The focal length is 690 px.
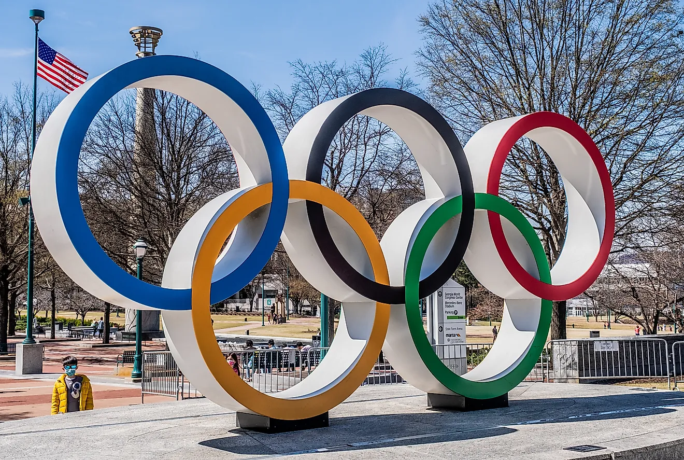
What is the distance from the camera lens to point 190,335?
8086mm

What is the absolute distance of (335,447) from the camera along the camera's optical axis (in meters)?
8.08

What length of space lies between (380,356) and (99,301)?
104 ft

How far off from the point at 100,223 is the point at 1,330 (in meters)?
13.3

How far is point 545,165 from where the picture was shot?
20.9 metres

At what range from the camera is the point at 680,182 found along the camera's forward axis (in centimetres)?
1992

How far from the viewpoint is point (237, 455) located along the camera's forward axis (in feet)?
25.5

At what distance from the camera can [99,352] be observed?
3372 cm

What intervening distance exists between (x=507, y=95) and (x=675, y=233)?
6.45m

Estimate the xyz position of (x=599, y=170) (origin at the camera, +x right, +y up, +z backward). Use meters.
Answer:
(4.47, 1.02, -12.00)

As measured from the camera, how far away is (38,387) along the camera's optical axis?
2100cm

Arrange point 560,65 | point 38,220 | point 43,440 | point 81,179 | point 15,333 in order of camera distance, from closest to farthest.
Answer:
point 38,220 → point 43,440 → point 560,65 → point 81,179 → point 15,333

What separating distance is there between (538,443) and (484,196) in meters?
4.10

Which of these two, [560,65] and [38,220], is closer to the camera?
[38,220]

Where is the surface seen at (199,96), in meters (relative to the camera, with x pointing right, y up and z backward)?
(-1.80, 1.68, -8.71)

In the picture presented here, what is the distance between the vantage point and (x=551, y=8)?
20875 millimetres

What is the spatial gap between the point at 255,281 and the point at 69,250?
31.7m

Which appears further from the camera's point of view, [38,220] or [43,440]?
[43,440]

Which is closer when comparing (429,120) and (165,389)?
(429,120)

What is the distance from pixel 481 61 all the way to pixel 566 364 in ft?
31.1

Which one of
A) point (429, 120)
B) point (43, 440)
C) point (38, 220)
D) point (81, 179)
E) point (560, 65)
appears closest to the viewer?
point (38, 220)

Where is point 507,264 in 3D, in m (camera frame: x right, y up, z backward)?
(2.55, -0.54, -10.70)

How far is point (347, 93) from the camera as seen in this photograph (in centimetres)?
2436
